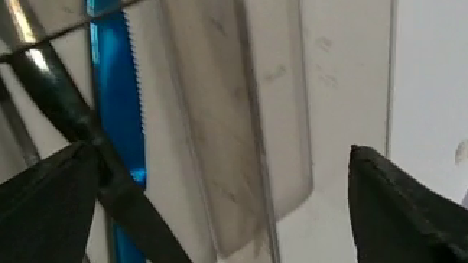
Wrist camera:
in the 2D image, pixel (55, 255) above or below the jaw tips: below
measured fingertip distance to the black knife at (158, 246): 16.6 cm
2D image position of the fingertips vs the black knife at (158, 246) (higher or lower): higher
